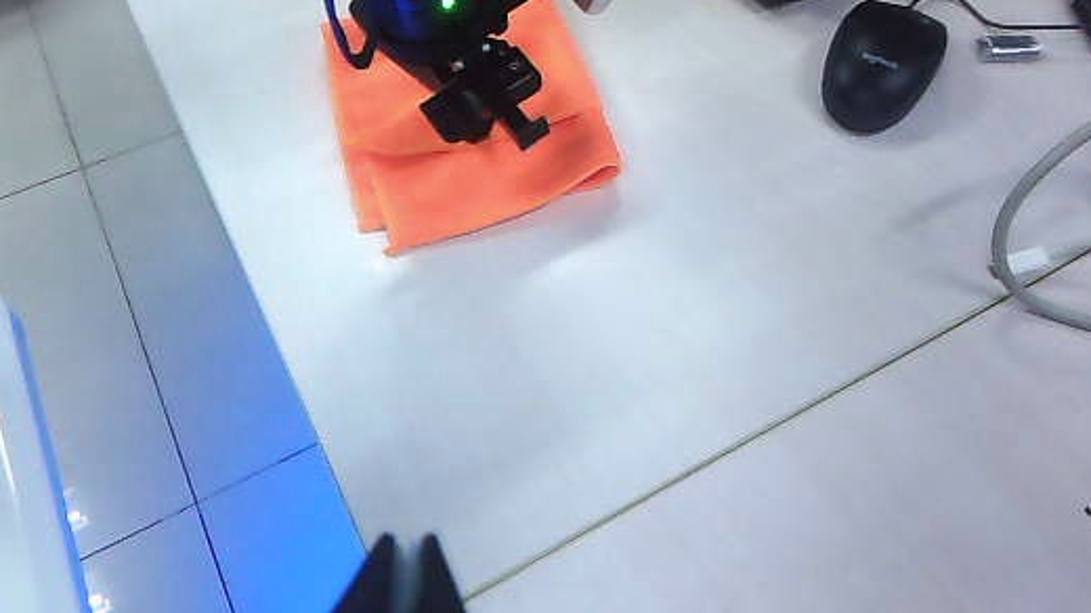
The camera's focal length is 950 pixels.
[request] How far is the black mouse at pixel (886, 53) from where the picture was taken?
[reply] Roughly 56.1 centimeters.
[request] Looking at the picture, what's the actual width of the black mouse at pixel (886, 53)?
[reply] Roughly 5.9 centimeters.
